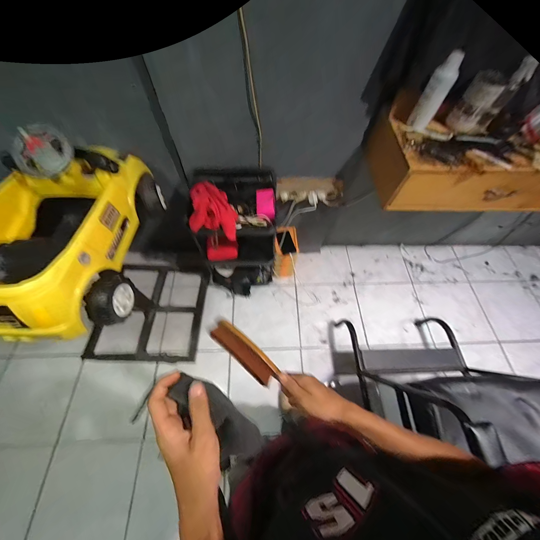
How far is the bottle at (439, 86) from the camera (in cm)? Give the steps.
Opposite edges: (461, 49), (411, 130)
Actual size: about 27.7 cm
Size in the image = sqrt((461 - 411)^2 + (130 - 49)^2) = 95 px
Focal length: about 230 px
Depth = focal length * actual size / size in the image = 230 * 27.7 / 95 = 67.1 cm
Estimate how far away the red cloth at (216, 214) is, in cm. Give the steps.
Opposite edges: (194, 184), (235, 240)
Actual size: about 27.0 cm
Size in the image = sqrt((235 - 194)^2 + (240 - 184)^2) = 69 px
Depth = focal length * actual size / size in the image = 230 * 27.0 / 69 = 90.0 cm
